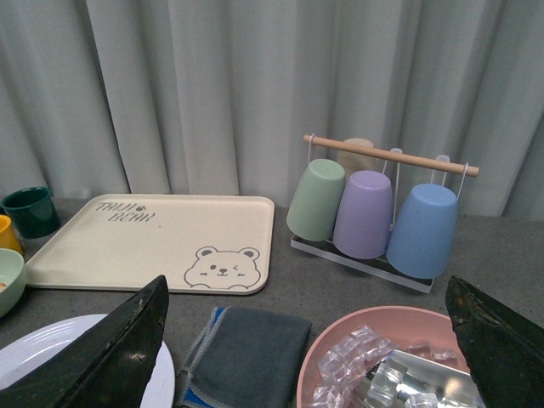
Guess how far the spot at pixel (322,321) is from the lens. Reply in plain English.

Its depth is about 444 mm.

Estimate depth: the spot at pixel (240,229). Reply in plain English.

Maybe 624 mm.

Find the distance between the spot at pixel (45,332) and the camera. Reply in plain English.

394 mm from the camera.

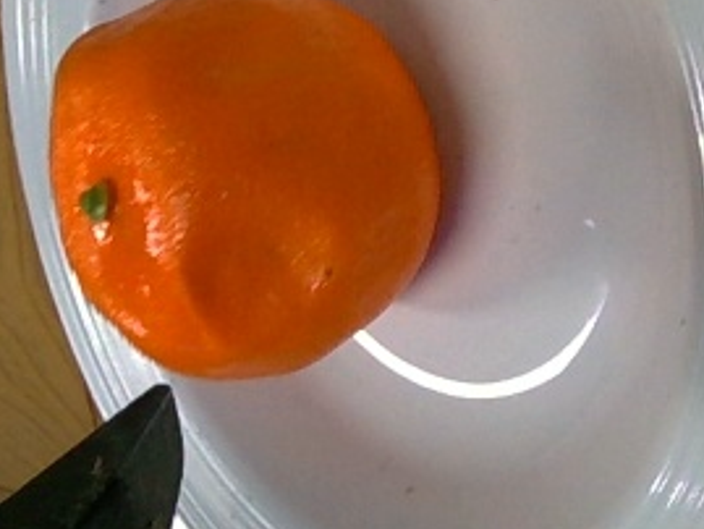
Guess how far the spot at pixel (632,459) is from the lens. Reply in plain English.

Its depth is about 158 mm.

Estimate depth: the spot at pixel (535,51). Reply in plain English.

Maybe 173 mm.

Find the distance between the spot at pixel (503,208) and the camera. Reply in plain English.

188 mm from the camera.

